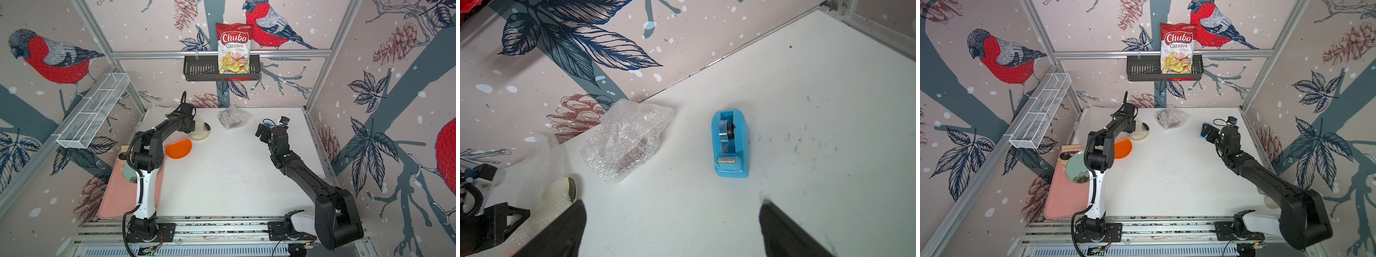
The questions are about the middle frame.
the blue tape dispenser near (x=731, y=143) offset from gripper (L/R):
94 millimeters right.
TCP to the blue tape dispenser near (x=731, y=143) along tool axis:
169 millimeters.
